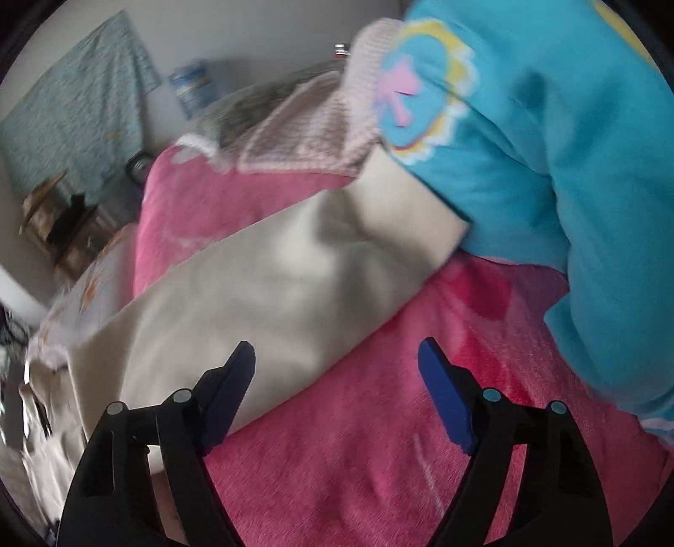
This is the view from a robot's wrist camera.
[request] Pixel x=210, y=238 to pixel x=533, y=215, how far?
[1] 927mm
[2] 282mm
[3] 511mm
[reply] [2]
[request] I want to know how far pixel x=415, y=170 is from the camera.
[1] 228mm
[2] 154mm
[reply] [2]
[request] For this image, is pixel x=210, y=238 less than 200mm away from the camera?
[1] Yes
[2] No
[reply] [2]
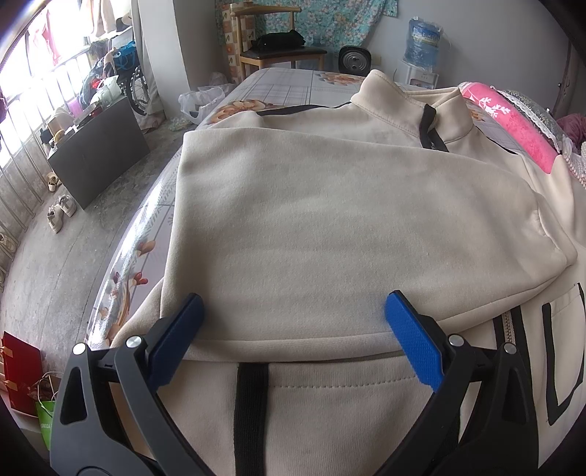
[request] Pixel x=321, y=53 to pixel x=151, y=202, how far?
[1] 1235mm
[2] 5685mm
[3] 2650mm
[reply] [1]
[request] I want to know how far pixel x=268, y=229 is from the camera.
[1] 65mm
[2] 133mm
[3] 32mm
[reply] [2]
[request] For this image, is pixel x=321, y=53 less than 700mm away from the camera?
[1] Yes
[2] No
[reply] [2]
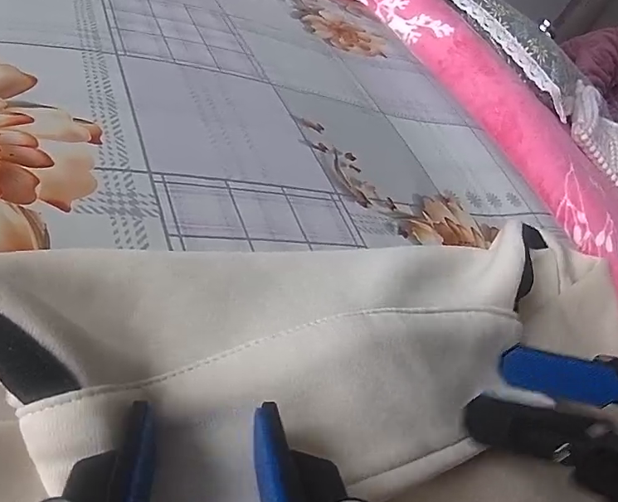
[request] Pixel x=162, y=451 to pixel x=366, y=393, how far?
[1] 62mm
[2] 29mm
[3] 131mm
[4] 276mm
[reply] [1]
[request] I want to know how far pixel x=162, y=451 is from the camera.
[1] 155mm
[2] 109mm
[reply] [2]
[request] For this image, is pixel x=194, y=76 less than 350mm away from the camera?
[1] Yes
[2] No
[reply] [1]
